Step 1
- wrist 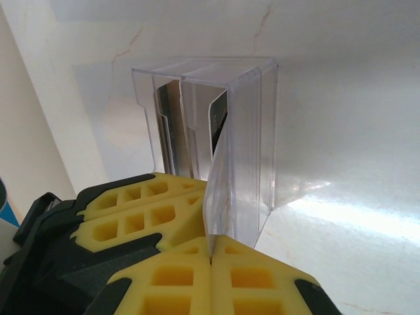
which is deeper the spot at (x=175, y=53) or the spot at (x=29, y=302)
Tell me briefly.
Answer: The spot at (x=175, y=53).
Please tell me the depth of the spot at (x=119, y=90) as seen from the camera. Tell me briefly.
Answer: About 28 centimetres from the camera.
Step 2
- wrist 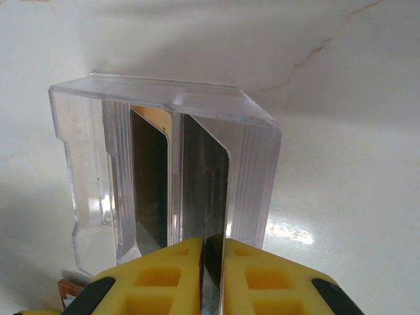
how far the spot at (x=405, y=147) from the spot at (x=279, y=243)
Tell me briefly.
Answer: Roughly 8 centimetres in a straight line.
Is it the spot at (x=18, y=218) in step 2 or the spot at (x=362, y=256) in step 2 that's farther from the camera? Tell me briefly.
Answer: The spot at (x=18, y=218) in step 2, by depth.
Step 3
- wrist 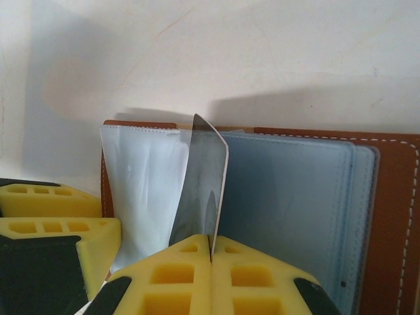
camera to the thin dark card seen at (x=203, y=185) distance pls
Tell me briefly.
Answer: Roughly 11 centimetres.
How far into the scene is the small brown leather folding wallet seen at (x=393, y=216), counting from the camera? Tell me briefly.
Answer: About 8 centimetres.
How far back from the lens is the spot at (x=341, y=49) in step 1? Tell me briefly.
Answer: About 11 centimetres.
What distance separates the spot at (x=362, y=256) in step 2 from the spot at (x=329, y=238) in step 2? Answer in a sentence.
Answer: My estimate is 2 centimetres.
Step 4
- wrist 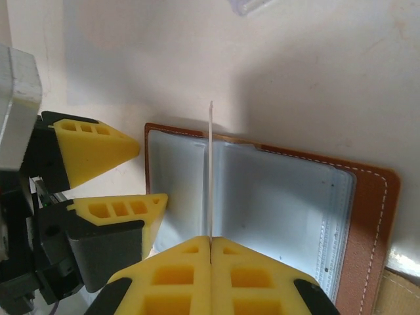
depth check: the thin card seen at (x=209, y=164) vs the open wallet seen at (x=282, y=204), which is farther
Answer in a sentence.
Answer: The farther one is the thin card.
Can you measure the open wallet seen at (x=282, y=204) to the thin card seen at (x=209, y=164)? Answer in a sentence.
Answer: I get 4 centimetres.
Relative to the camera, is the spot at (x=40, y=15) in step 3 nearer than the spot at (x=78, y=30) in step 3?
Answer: no
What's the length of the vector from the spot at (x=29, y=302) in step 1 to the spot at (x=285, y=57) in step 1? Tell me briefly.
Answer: Just about 15 centimetres.
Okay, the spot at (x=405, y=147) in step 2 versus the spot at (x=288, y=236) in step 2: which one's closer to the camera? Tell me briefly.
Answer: Closer: the spot at (x=405, y=147) in step 2
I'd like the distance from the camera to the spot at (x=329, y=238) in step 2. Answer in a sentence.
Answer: The depth is 14 centimetres.
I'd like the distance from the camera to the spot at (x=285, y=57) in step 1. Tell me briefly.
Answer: About 14 centimetres.
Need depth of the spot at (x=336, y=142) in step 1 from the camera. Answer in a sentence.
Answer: I'd say 13 centimetres.
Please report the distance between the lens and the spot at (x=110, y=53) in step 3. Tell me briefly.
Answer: Depth: 17 centimetres.
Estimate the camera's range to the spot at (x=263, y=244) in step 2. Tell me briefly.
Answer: Depth: 16 centimetres.
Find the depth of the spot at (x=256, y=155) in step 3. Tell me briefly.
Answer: Roughly 10 centimetres.
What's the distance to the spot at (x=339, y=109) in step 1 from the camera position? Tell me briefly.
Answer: Approximately 12 centimetres.
